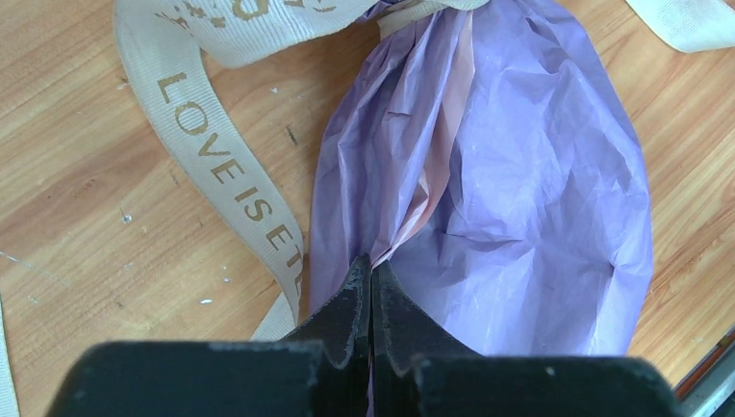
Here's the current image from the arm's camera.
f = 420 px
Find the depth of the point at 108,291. 14.6 cm
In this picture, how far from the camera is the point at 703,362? 24.8 cm
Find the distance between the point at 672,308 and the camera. 22.7 cm
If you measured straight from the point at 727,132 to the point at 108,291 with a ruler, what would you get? 30.9 cm
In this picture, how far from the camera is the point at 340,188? 15.0 cm
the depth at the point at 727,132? 22.4 cm
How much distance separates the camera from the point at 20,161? 13.5 cm
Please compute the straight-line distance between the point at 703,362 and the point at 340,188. 26.0 cm
